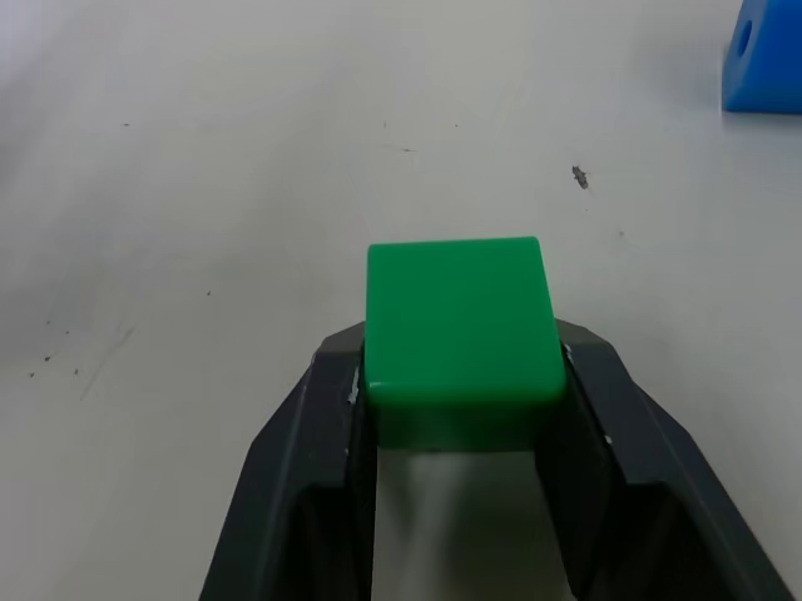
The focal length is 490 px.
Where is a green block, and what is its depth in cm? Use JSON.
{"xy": [461, 329], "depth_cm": 7.2}
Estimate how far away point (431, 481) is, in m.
0.09
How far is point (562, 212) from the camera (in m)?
0.12
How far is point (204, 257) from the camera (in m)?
0.13
